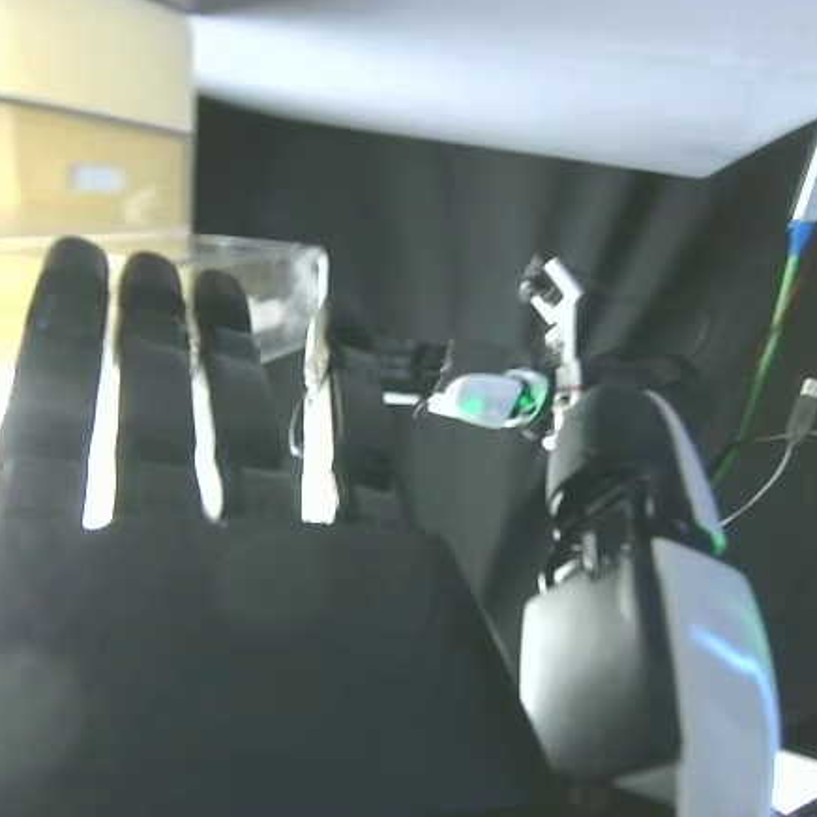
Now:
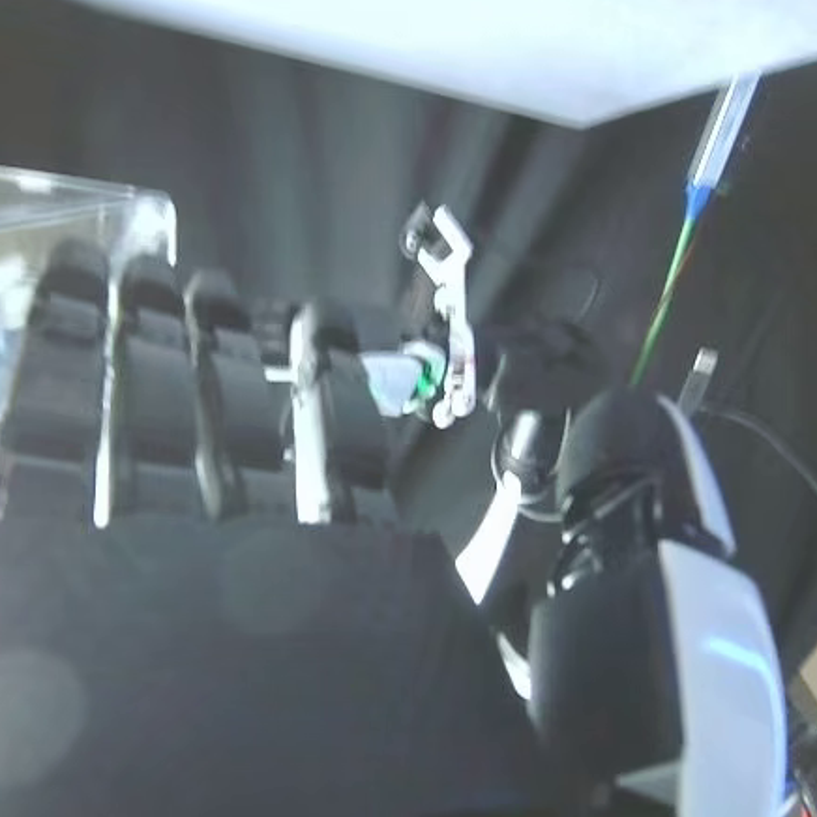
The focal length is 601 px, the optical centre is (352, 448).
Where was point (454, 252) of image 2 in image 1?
[565, 295]
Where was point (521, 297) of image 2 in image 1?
[650, 342]
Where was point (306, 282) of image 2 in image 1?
[444, 327]
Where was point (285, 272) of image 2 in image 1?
[423, 325]
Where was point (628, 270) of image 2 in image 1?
[762, 314]
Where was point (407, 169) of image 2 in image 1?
[535, 229]
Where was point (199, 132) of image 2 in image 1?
[351, 208]
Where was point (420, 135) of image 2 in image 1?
[547, 198]
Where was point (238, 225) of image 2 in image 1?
[382, 285]
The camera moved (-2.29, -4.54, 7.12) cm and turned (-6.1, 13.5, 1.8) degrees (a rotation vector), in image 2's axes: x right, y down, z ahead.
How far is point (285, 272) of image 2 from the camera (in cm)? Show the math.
Match in image 1: (423, 325)
Lens distortion: small
With the camera's turn undone = (423, 325) rotated by (6.1, -13.5, -1.8) degrees = (276, 256)
Shift in y = 256 - 272 = -16 px
Pixels from centre = 256 - 448 = -192 px
Depth = (focal length · move down - pixels from centre · move ahead) / shift = (601 · (-4.54) - (-192) · 7.12) / (-16) = (-2728.54 - (-1367.04)) / (-16) = -1361.5 / (-16) = 85.1 cm
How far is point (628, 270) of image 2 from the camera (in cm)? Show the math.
Match in image 1: (762, 314)
Lens distortion: too large to triangulate
Depth ≈ 81.2 cm
